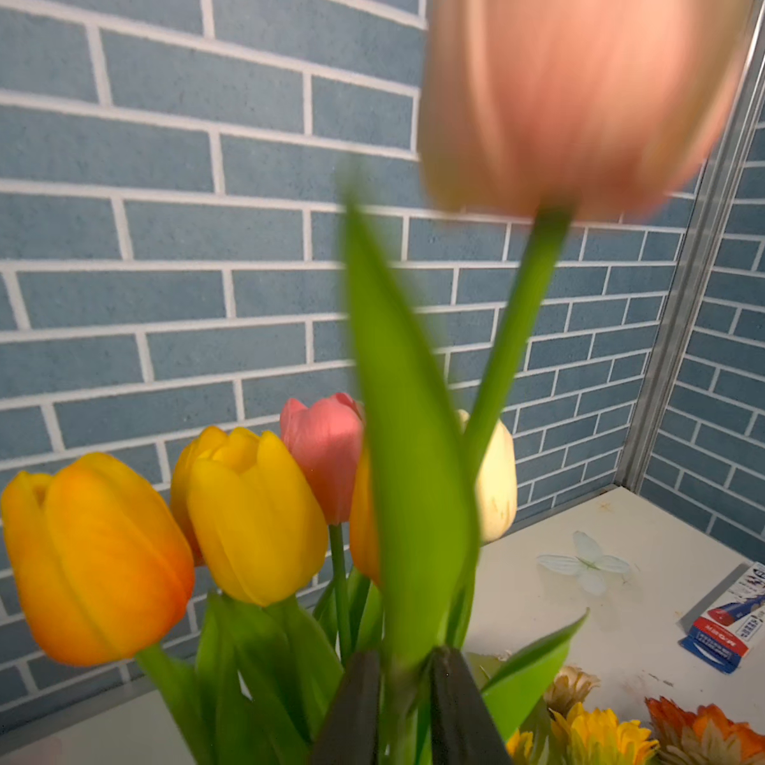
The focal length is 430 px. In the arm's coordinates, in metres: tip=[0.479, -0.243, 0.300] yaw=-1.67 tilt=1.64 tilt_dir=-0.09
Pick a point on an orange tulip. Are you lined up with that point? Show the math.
Orange tulip: at (101, 556)
Spot straight below the gripper: (405, 649)
Gap right in the image ≈ -0.068 m
Gap up in the image ≈ 0.005 m
Image right, in the arm's axes = (cos(yaw), sin(yaw)) = (cos(-1.67), sin(-1.67)) = (-0.099, -0.995)
Image up, in the arm's axes = (-sin(yaw), cos(yaw)) = (0.995, -0.099)
Move = gap right × image right + gap up × image up = -0.068 × (-0.099, -0.995) + 0.005 × (0.995, -0.099) = (0.012, 0.067) m
New position = tip + move = (0.479, -0.243) + (0.012, 0.067) = (0.491, -0.176) m
Distance to move = √(0.012² + 0.067²) = 0.068 m
Lined up (within 0.02 m)? 0.068 ≥ 0.02, so no
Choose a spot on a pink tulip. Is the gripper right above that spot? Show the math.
Pink tulip: at (322, 431)
Spot straight below the gripper: (405, 649)
Gap right in the image ≈ -0.029 m
Gap up in the image ≈ 0.056 m
Image right, in the arm's axes = (cos(yaw), sin(yaw)) = (cos(-1.67), sin(-1.67)) = (-0.099, -0.995)
Image up, in the arm's axes = (-sin(yaw), cos(yaw)) = (0.995, -0.099)
Move = gap right × image right + gap up × image up = -0.029 × (-0.099, -0.995) + 0.056 × (0.995, -0.099) = (0.059, 0.023) m
New position = tip + move = (0.479, -0.243) + (0.059, 0.023) = (0.538, -0.220) m
Distance to move = √(0.059² + 0.023²) = 0.063 m
Lined up (within 0.02 m)? 0.063 ≥ 0.02, so no
